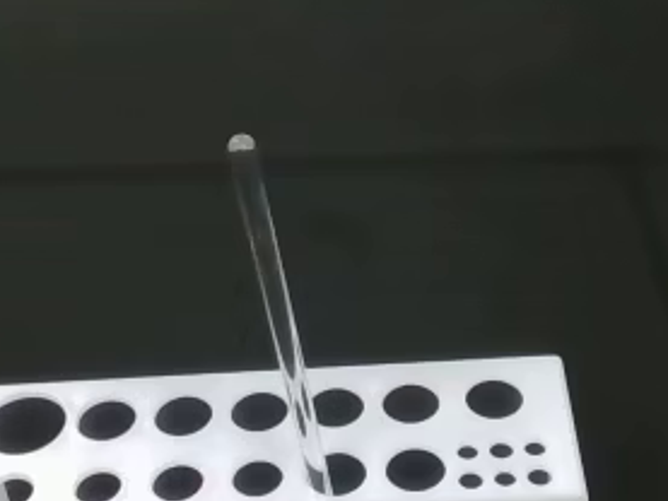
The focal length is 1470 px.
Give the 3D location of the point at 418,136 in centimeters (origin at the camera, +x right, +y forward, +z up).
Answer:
(4.7, 82.2, 6.4)

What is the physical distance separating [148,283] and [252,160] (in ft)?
1.081

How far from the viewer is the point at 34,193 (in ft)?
2.608

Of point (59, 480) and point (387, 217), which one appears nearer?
point (59, 480)

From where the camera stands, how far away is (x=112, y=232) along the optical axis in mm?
769

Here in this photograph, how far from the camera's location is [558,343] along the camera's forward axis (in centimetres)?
69.5

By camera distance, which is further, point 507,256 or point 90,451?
point 507,256

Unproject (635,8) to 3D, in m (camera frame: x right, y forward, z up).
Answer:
(0.188, 0.911, 0.152)

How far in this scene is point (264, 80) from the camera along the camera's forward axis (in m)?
0.868

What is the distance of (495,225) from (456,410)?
0.230 meters

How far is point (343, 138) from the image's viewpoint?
82.3 cm

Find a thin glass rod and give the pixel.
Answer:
(285, 362)

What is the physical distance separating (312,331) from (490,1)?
312mm

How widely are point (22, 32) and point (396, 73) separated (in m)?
0.234

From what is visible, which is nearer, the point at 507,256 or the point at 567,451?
the point at 567,451

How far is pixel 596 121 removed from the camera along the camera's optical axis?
0.825 meters

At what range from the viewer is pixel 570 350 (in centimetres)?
69.0

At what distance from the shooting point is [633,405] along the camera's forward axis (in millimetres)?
663
